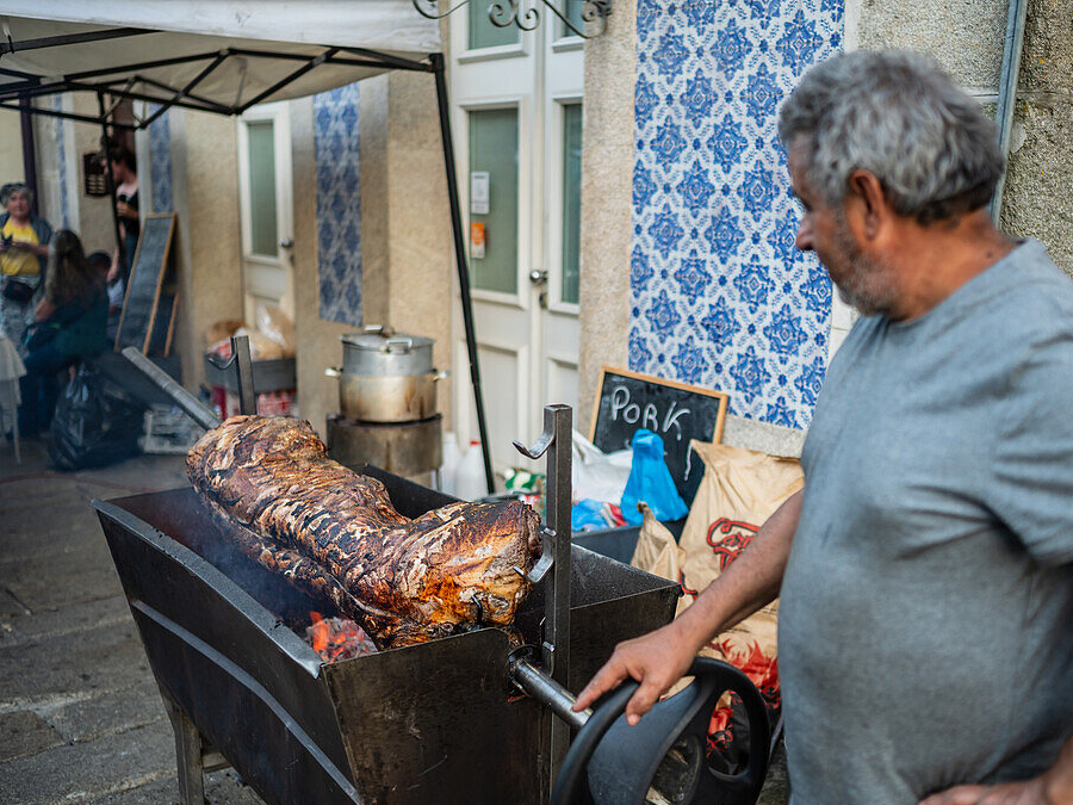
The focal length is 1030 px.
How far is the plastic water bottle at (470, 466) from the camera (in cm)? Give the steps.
Endpoints: (470, 440), (475, 500)
True size ≈ 32.6 cm
Apparent size = √((475 - 470)² + (500 - 440)²) = 60 px
Depth = focal length · true size / apparent size = 1030 · 32.6 / 60 = 559.6 cm
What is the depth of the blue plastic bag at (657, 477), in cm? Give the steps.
Endpoints: (637, 429), (672, 521)
True size ≈ 39.2 cm
Apparent size = √((672 - 637)² + (521 - 429)²) = 98 px
Depth = focal length · true size / apparent size = 1030 · 39.2 / 98 = 412.0 cm
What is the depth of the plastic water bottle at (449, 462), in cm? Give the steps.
Endpoints: (453, 431), (445, 493)
True size ≈ 34.4 cm
Apparent size = √((453 - 445)² + (493 - 431)²) = 63 px
Depth = focal length · true size / apparent size = 1030 · 34.4 / 63 = 562.4 cm
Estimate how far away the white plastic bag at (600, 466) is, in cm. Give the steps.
Endpoints: (575, 429), (575, 503)
True size ≈ 32.0 cm
Apparent size = 503 - 429 = 74 px
Depth = focal length · true size / apparent size = 1030 · 32.0 / 74 = 445.4 cm
